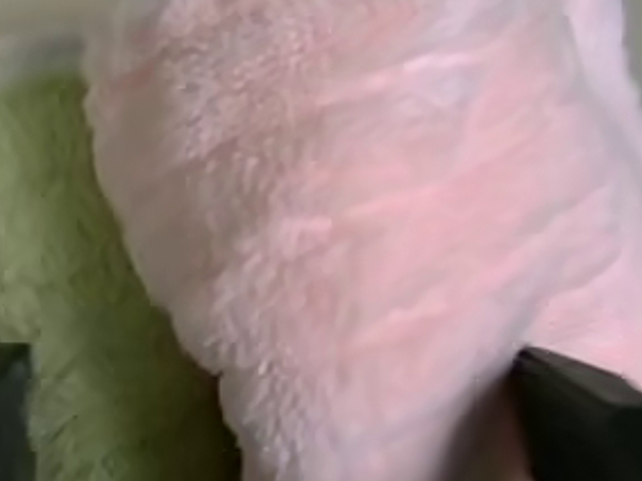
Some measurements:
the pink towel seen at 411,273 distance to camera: 5 in.
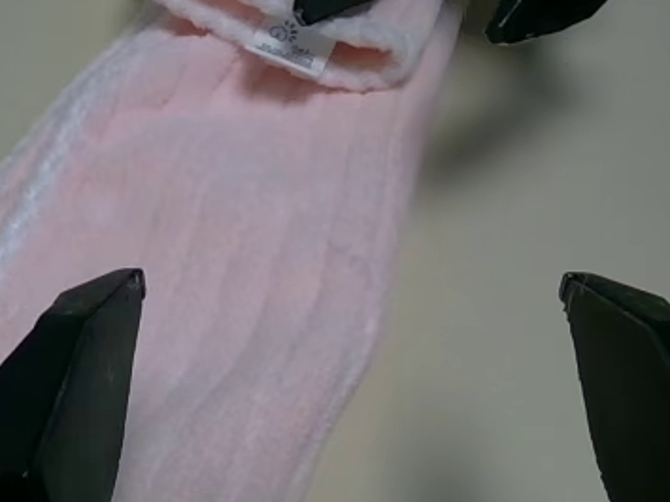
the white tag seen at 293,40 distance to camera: 10 in.
